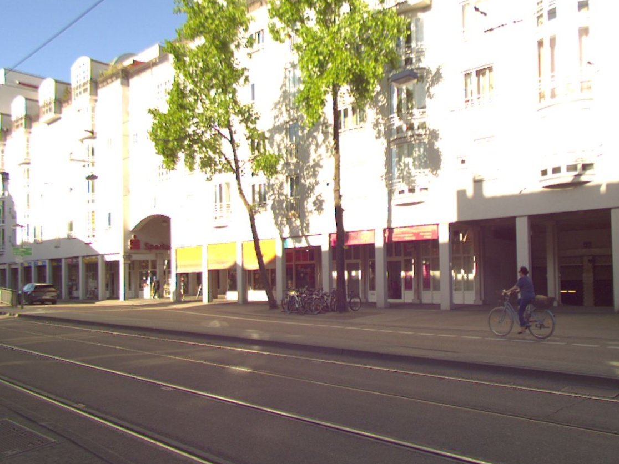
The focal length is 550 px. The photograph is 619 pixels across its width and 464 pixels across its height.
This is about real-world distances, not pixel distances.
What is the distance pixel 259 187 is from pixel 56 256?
26198 mm

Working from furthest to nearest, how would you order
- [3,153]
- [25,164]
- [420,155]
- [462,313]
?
1. [3,153]
2. [25,164]
3. [420,155]
4. [462,313]

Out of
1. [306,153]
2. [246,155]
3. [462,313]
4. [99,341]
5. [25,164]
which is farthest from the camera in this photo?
[25,164]

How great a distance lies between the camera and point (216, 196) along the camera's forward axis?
3261 centimetres

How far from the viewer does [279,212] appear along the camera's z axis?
29.2 metres

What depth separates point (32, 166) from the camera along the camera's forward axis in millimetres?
52731

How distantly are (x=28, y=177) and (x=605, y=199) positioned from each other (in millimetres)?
50553

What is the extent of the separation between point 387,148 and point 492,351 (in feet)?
52.0

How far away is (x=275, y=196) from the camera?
96.5 ft

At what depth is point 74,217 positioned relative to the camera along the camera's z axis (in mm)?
46377

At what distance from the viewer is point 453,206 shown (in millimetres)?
21979

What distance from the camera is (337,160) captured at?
22.0m

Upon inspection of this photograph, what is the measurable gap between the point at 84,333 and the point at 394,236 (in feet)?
42.4

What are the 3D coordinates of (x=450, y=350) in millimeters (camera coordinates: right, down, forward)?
(2579, 2105, 9906)

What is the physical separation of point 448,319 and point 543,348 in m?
8.10

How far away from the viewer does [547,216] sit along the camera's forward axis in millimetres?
21535

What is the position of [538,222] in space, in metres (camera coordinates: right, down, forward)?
(10.11, -0.40, 23.97)

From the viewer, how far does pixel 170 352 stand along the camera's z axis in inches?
468

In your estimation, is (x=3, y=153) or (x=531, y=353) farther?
(x=3, y=153)

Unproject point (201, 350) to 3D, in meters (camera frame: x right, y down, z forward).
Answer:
(-2.34, 2.52, 12.15)

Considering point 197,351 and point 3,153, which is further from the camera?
point 3,153

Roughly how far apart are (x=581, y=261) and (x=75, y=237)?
1485 inches

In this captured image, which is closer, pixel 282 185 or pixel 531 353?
pixel 531 353
